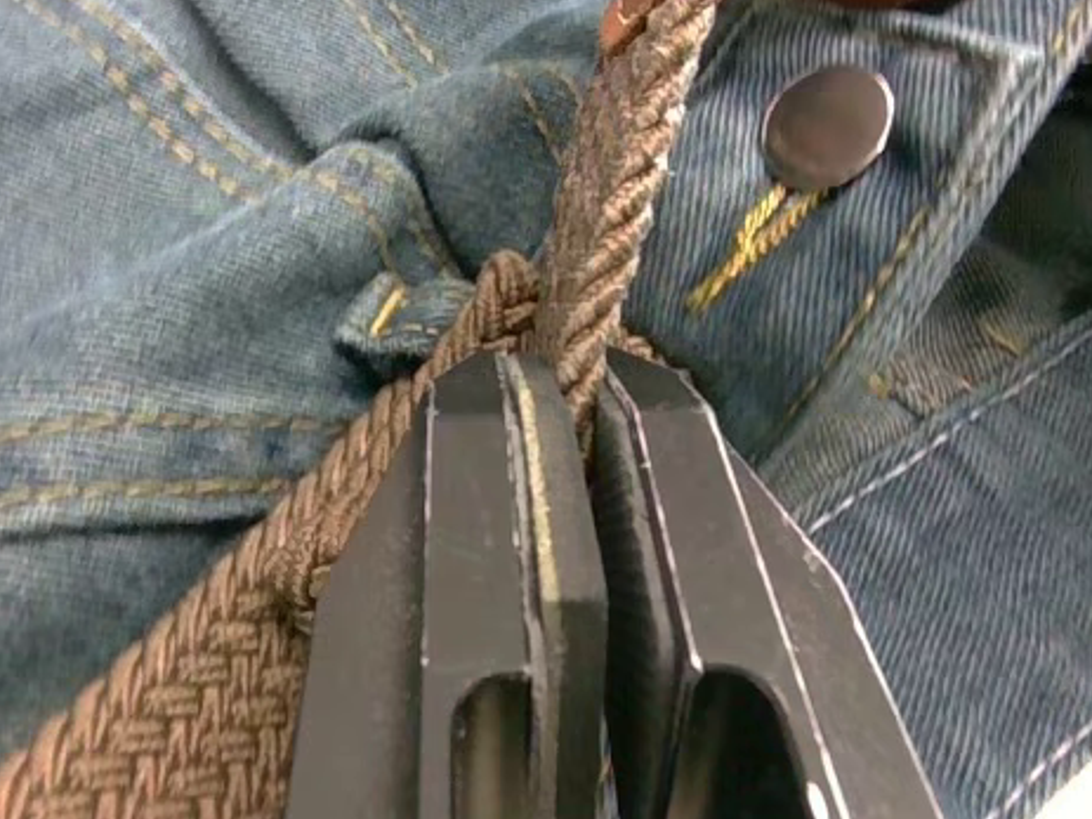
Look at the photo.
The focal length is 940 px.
Looking through the camera, the round metal rivet button located at (831,119) is about 4.1 inches away.
The real-world width of the round metal rivet button located at (831,119) is close to 0.5 inches.
